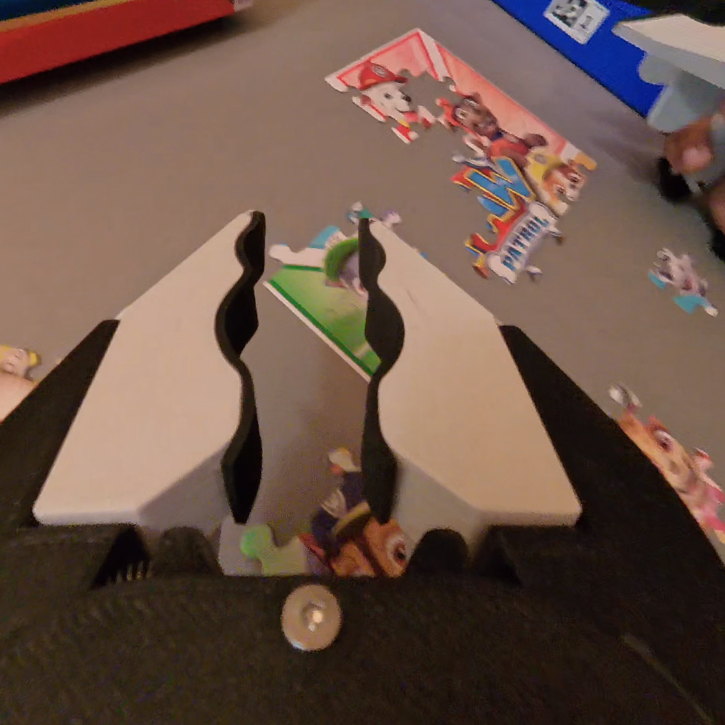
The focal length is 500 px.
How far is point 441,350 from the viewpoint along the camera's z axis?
91 mm

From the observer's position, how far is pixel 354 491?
7.92 inches

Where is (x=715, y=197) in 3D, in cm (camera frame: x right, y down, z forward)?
(23.4, -11.5, 34.2)

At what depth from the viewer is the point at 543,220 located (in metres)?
0.31

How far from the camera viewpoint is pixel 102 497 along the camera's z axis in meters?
0.07

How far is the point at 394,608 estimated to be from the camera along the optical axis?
0.186 ft

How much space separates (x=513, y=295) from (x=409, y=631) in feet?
0.78

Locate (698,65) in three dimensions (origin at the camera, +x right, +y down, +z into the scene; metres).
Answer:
(0.163, -0.148, 0.237)

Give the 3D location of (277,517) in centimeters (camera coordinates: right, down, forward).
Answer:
(-3.1, 5.1, 18.8)

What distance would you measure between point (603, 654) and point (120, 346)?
78mm

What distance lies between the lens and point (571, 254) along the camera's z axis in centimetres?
30.3

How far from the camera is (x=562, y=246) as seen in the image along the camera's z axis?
303 mm

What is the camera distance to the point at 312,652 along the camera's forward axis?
0.05 m

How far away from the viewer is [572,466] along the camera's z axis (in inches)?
2.98
